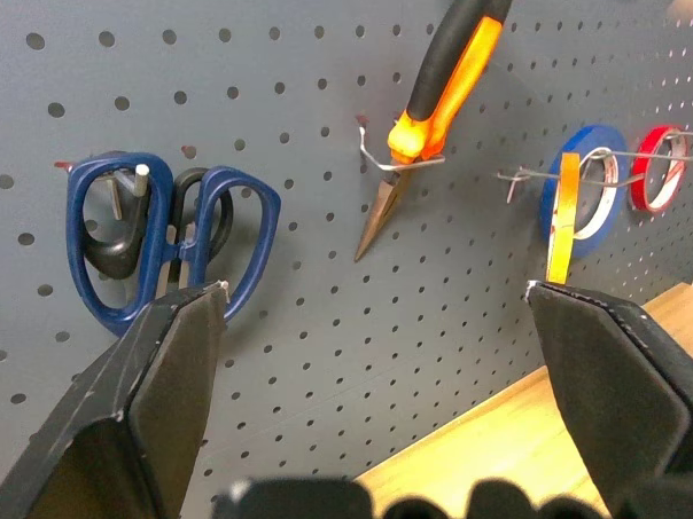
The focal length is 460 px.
Q: 20 centimeters — is the spot at (614, 354) closer than that to the camera? Write 1 for yes and 0 for no.
A: 1
Q: 9 centimeters — is the spot at (230, 76) closer than that to the camera? Write 1 for yes and 0 for no.
A: 0
Q: 12 centimeters — is the spot at (84, 13) closer than that to the camera? Write 1 for yes and 0 for no.
A: 0
Q: 10 centimeters — is the spot at (244, 463) closer than that to the camera? Write 1 for yes and 0 for no.
A: 0
